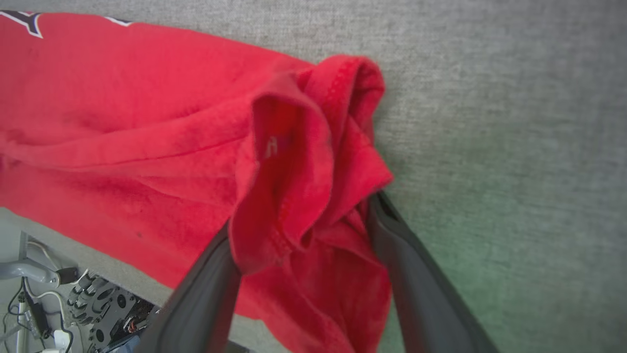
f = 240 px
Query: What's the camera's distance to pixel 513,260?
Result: 0.082 metres.
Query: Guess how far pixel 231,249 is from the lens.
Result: 0.072 metres.
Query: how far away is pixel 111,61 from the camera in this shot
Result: 0.123 metres.
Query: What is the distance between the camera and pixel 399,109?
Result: 0.088 metres.
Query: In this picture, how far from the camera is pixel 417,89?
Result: 0.086 metres.
